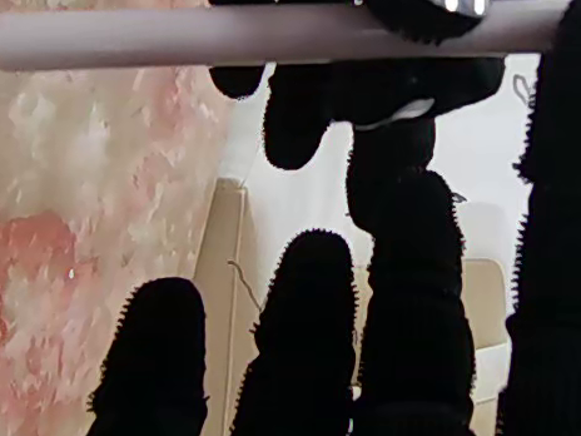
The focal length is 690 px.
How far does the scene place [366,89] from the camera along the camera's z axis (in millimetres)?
168

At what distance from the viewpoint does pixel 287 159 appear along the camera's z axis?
0.209 metres

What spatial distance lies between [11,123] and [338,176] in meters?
0.303

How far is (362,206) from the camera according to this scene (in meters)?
0.178

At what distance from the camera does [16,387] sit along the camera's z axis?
388 millimetres

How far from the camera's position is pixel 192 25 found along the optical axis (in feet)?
0.369

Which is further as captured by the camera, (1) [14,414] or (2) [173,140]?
(2) [173,140]

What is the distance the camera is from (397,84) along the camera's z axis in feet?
0.543

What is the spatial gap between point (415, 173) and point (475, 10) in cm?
9.2

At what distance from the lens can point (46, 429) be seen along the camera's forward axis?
41.7cm

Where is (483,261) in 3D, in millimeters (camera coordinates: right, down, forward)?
(155, 35, 534)

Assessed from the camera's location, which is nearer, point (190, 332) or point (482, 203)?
point (190, 332)

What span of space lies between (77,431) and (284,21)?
1.282ft

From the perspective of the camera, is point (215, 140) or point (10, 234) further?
point (215, 140)

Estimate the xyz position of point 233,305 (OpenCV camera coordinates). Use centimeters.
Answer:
(-4.1, 6.7, 57.1)

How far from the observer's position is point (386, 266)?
0.521 feet

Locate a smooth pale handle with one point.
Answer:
(135, 38)

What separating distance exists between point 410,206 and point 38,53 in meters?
0.089
